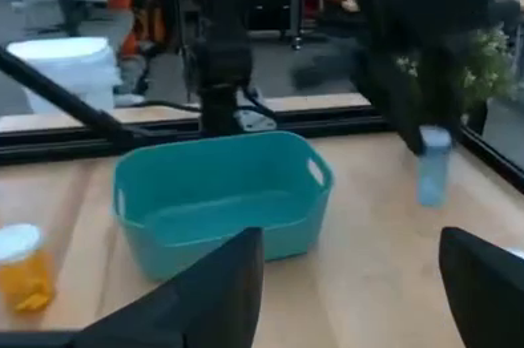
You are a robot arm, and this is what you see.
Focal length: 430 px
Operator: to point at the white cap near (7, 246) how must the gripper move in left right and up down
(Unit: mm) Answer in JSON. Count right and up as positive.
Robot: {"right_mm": -251, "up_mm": -121}
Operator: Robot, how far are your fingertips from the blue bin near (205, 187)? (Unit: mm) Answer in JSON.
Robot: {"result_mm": 408}
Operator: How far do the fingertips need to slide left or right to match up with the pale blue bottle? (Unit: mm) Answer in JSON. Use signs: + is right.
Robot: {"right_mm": 87}
